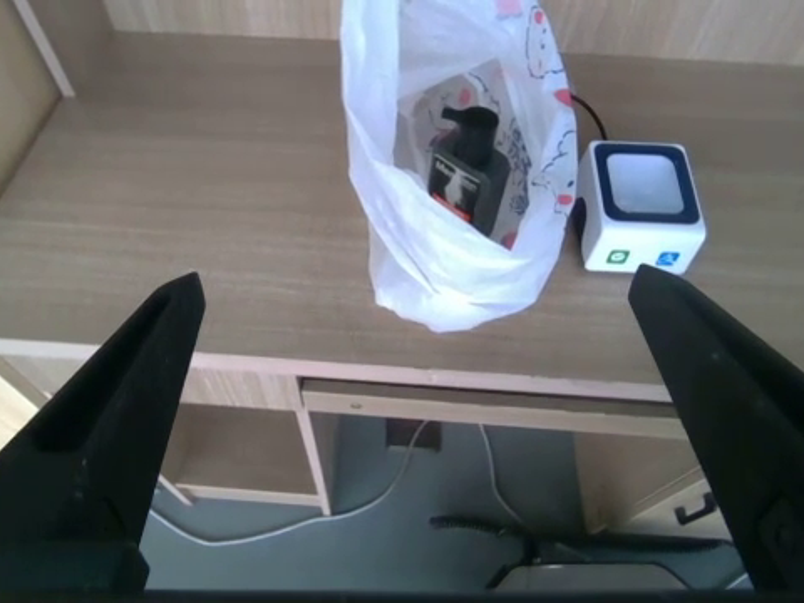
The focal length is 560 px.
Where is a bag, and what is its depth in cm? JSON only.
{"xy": [456, 252], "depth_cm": 35.3}
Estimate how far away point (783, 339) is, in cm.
46.0
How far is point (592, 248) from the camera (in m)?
0.475
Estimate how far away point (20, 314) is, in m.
0.465
